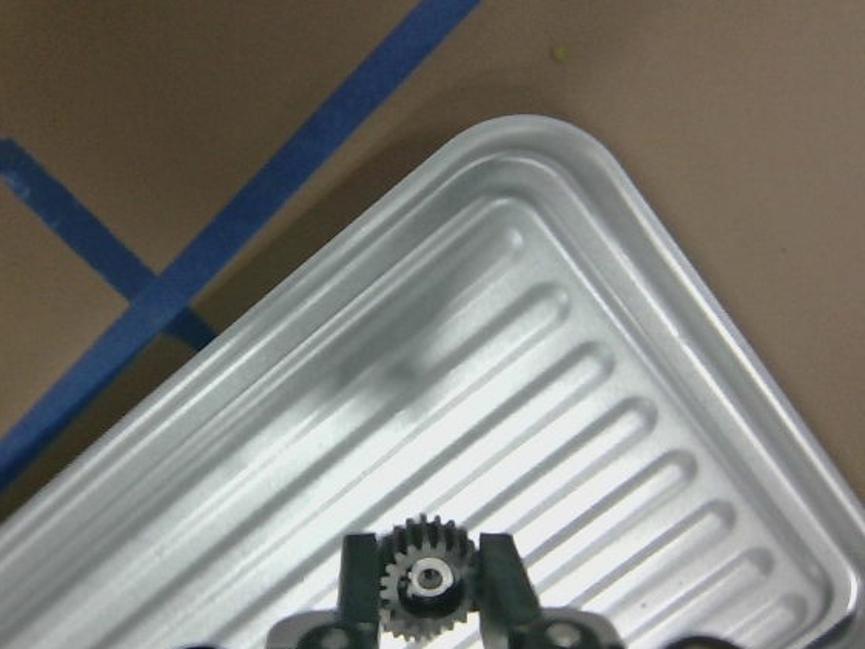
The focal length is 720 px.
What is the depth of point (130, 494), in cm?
19.0
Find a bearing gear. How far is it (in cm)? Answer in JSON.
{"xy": [427, 554], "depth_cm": 14.5}
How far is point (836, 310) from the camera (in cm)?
19.0
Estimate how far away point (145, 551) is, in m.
0.194
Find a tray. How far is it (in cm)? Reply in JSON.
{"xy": [503, 356], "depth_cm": 18.7}
